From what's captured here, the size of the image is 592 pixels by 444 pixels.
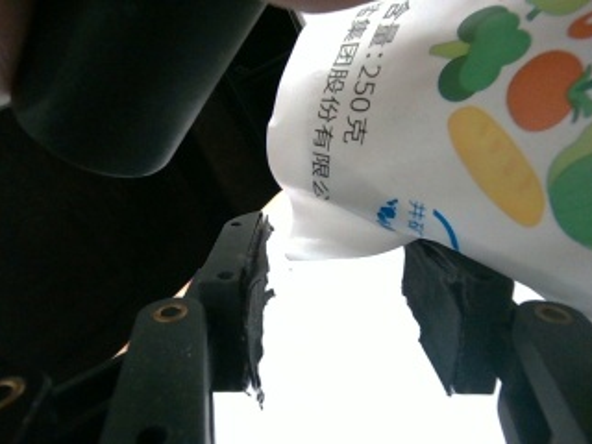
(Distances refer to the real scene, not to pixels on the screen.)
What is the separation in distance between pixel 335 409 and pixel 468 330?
18.5 cm

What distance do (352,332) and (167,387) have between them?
242 millimetres

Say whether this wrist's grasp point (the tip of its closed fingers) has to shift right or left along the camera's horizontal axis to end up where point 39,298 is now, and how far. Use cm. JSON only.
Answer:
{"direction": "left", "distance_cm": 61.9}

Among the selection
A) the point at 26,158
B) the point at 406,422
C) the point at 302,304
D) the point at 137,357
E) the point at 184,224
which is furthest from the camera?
the point at 184,224

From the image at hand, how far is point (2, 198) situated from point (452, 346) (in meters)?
1.066

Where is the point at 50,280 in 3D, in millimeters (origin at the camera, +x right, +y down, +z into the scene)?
(-592, 141, 974)

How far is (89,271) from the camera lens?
1.033m

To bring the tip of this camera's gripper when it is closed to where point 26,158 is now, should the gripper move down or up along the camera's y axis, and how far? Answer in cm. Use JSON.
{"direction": "up", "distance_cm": 14.9}

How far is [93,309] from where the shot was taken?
1034mm

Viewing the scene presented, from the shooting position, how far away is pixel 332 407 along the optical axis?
0.777 ft

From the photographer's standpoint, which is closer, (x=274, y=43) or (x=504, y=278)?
(x=504, y=278)

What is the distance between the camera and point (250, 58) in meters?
1.441

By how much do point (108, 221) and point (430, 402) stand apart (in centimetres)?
104.1

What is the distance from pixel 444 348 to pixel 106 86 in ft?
0.261

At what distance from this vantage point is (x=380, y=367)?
247mm

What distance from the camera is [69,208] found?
1013 millimetres

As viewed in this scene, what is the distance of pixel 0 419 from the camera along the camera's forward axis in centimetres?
5.3

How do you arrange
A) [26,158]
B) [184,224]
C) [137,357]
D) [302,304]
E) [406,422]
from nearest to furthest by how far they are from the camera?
[137,357] < [406,422] < [302,304] < [26,158] < [184,224]

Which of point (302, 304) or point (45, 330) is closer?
point (302, 304)

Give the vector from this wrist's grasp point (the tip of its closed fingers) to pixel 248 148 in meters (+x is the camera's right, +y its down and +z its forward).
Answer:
(-0.180, -0.271, 1.347)

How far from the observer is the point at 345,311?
30.6 cm

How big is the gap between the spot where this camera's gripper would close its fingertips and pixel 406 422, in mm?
145

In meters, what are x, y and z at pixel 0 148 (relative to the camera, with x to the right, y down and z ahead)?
(-0.627, -0.155, 0.856)

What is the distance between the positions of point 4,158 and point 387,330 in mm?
932

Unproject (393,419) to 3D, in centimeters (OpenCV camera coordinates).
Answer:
(5.2, 10.5, 21.3)

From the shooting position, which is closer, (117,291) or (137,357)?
(137,357)

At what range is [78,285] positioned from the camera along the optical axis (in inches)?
39.91
